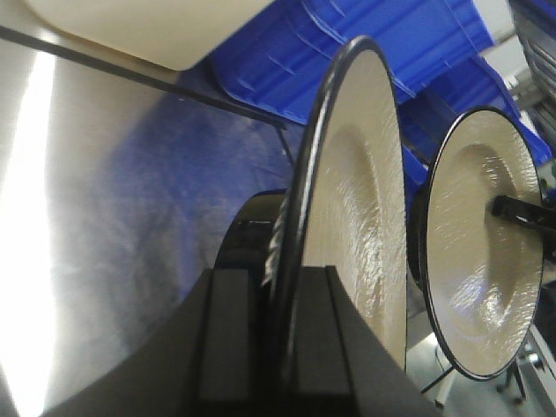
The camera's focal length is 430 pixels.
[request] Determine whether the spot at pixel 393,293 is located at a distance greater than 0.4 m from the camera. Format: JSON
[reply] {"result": false}
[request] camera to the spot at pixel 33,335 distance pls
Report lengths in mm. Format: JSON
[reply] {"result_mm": 284}
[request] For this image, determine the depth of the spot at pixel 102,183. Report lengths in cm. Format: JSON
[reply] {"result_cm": 37.9}
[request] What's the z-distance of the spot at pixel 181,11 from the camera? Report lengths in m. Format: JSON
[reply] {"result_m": 0.439}
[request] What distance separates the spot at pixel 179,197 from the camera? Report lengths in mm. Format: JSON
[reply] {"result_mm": 446}
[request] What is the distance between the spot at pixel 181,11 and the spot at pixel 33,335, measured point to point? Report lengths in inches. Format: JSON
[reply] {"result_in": 13.0}
